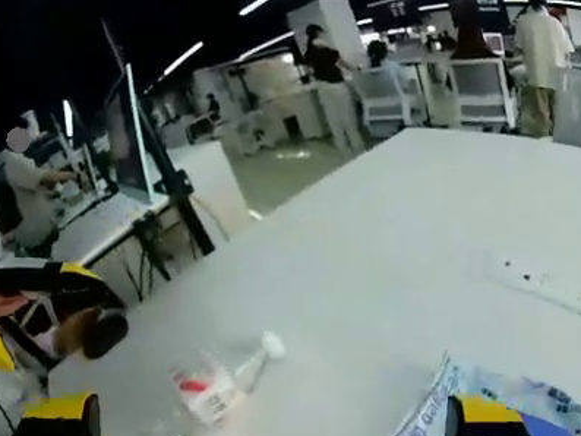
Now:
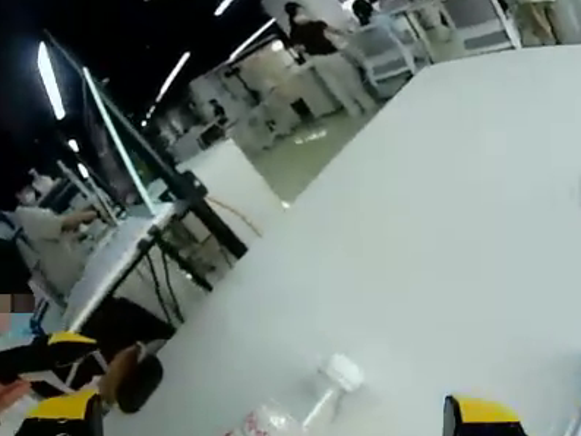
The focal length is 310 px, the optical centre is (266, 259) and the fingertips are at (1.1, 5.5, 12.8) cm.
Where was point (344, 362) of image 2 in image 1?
[272, 338]
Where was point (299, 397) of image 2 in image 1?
[237, 353]
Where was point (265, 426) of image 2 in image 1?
[213, 366]
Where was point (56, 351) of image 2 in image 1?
[64, 279]
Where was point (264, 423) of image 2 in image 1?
[212, 364]
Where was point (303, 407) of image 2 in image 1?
[238, 362]
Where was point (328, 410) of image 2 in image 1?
[256, 365]
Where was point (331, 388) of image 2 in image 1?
[260, 353]
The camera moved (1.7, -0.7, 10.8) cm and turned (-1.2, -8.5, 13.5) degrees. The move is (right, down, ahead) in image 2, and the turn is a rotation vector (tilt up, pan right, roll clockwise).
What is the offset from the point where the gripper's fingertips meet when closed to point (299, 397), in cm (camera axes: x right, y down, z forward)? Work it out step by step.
Same point in image 1: (237, 353)
Lens distortion: too large to triangulate
Depth by eye ≈ 19.7 cm
Right of the camera ≈ 2.3 cm
Down from the camera ≈ 9.4 cm
Offset = (right, down, depth) − fingertips = (2.3, 9.4, 19.7) − (1.1, 5.5, 12.8) = (1.2, 3.9, 6.9) cm
If I closed now, would that point be between the fingertips? no
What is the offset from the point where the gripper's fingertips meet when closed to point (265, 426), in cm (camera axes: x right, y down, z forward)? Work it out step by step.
Same point in image 1: (213, 366)
Lens distortion: too large to triangulate
Depth by eye ≈ 17.9 cm
Right of the camera ≈ 0.0 cm
Down from the camera ≈ 10.8 cm
Offset = (right, down, depth) − fingertips = (0.0, 10.8, 17.9) − (1.1, 5.5, 12.8) = (-1.1, 5.3, 5.1) cm
If I closed now, would that point be between the fingertips? no
